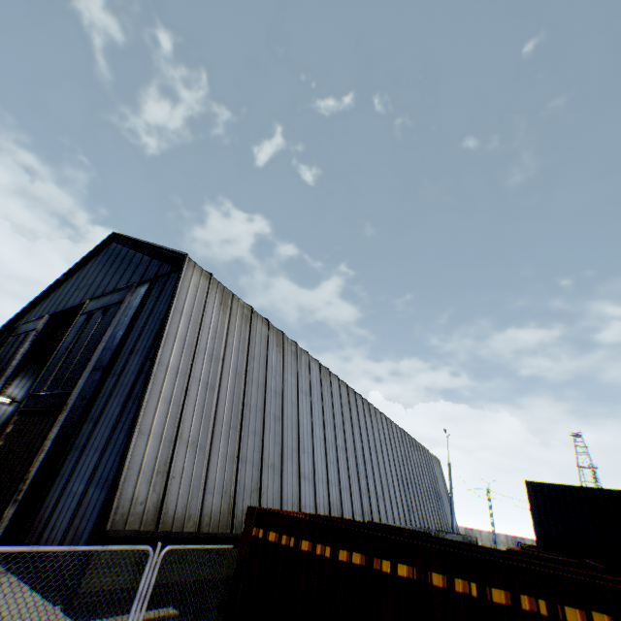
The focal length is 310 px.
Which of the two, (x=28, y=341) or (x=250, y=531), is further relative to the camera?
(x=28, y=341)

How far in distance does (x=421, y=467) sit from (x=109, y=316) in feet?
115

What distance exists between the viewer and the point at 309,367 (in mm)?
19672

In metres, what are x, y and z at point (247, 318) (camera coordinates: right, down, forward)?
(-3.16, 0.42, 15.69)

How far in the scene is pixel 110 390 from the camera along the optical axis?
37.5ft

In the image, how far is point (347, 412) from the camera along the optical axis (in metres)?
22.6

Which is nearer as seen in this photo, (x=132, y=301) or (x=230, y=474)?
(x=230, y=474)

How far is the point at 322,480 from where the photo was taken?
16.5 meters

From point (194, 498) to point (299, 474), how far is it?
6247 mm

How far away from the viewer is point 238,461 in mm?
11727

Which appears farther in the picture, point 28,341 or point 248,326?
point 28,341

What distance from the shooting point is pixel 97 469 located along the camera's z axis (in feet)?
30.7

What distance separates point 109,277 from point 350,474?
19.0m

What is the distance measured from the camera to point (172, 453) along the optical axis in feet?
31.4

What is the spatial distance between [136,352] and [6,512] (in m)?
6.34

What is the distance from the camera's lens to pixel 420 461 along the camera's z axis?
3569 cm

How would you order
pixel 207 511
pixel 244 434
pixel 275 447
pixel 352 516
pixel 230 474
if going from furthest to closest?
1. pixel 352 516
2. pixel 275 447
3. pixel 244 434
4. pixel 230 474
5. pixel 207 511

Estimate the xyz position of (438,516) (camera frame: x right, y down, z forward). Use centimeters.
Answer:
(1410, 2279, 3431)

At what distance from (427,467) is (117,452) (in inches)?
1481

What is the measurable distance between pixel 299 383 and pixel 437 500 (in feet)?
99.3

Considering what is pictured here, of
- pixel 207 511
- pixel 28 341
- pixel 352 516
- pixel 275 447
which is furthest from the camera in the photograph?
pixel 28 341

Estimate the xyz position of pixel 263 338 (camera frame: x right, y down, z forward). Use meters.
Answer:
(-2.47, 1.45, 16.31)

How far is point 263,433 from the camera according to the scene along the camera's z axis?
13.5m
